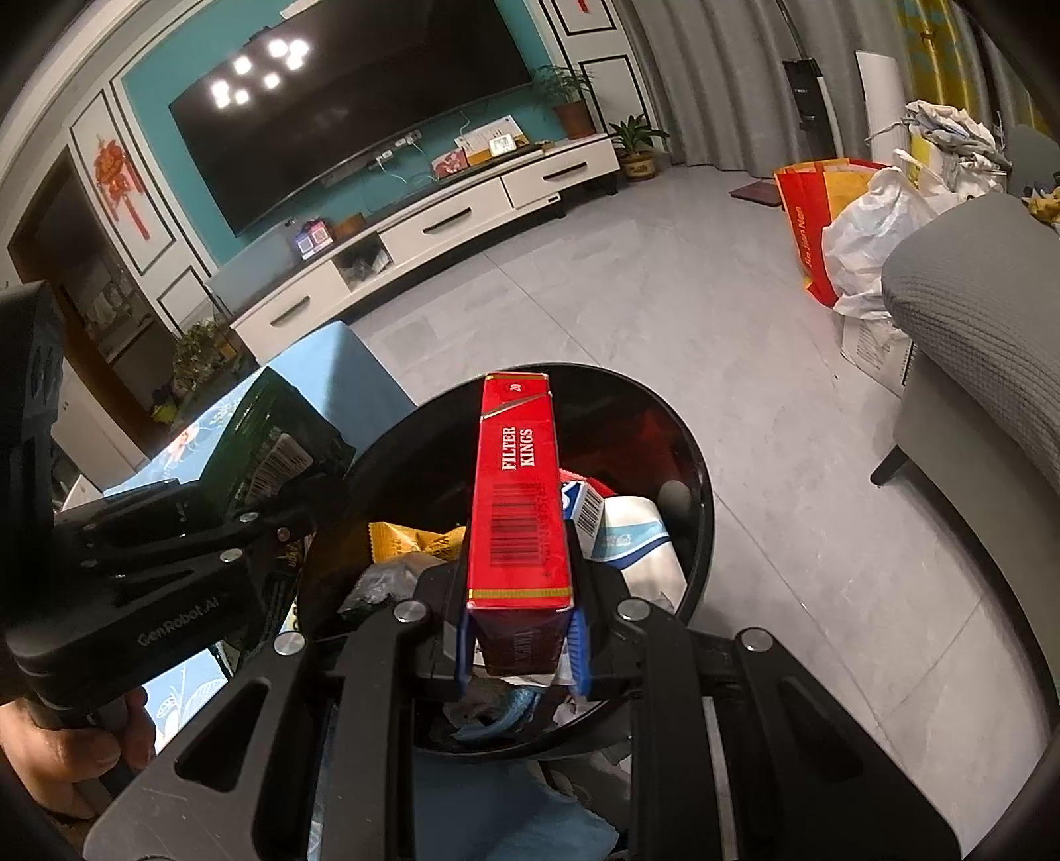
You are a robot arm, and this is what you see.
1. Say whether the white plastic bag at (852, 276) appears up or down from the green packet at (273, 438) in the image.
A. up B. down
A.
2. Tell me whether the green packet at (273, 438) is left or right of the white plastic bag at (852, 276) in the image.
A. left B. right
A.
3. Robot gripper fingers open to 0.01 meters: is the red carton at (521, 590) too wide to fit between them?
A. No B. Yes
B.
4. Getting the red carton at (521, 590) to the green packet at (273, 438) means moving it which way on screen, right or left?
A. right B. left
B.
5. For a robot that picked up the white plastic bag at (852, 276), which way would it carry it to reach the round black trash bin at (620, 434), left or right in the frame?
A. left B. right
A.
